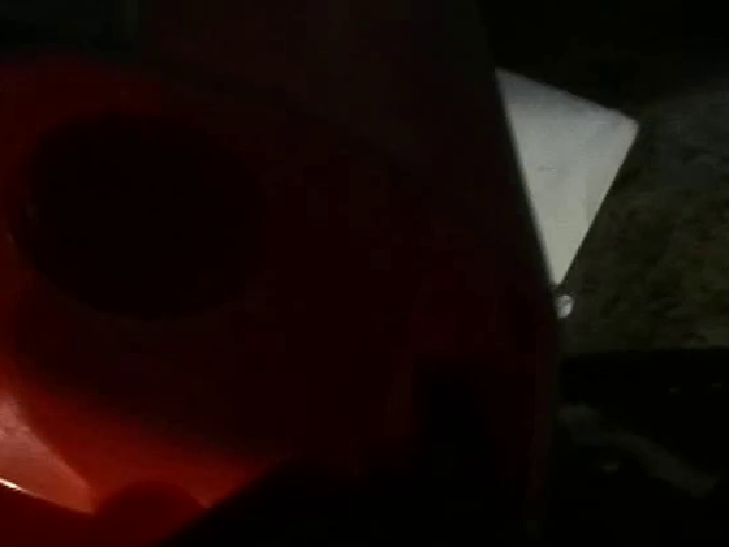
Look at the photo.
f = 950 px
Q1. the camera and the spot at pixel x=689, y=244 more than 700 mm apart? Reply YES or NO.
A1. NO

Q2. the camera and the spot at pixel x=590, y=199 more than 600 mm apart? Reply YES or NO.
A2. NO

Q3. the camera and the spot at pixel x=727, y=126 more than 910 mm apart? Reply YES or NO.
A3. NO

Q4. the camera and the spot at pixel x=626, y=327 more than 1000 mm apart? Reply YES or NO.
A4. NO

